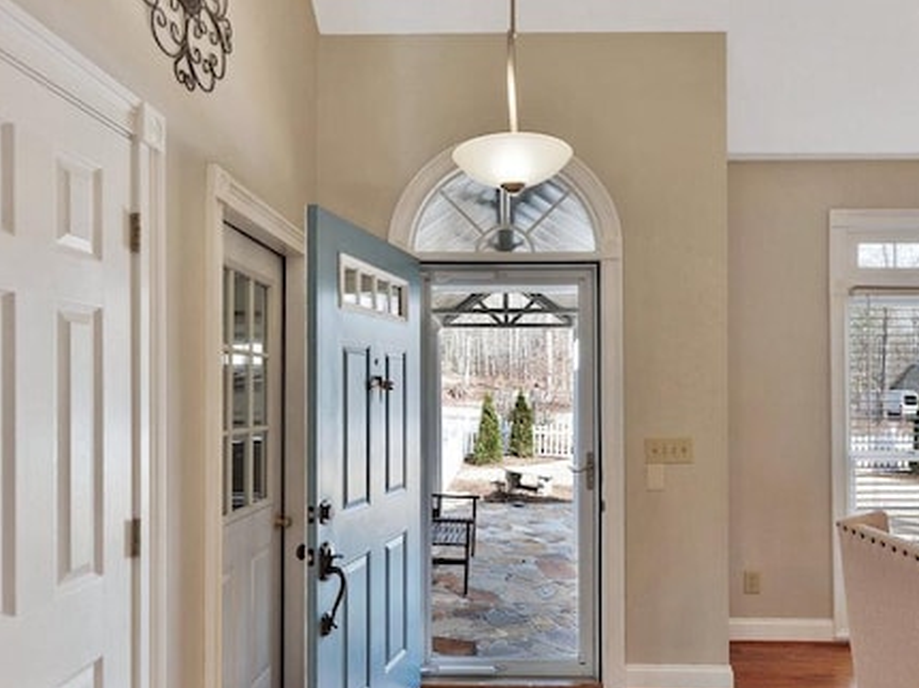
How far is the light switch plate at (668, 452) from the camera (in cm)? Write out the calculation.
Endpoints: (644, 451), (694, 451)
True size: about 22.4 cm
Size in the image = 694 - 644 = 50 px
Focal length: about 620 px
Distance = focal length * true size / size in the image = 620 * 22.4 / 50 = 277.8 cm
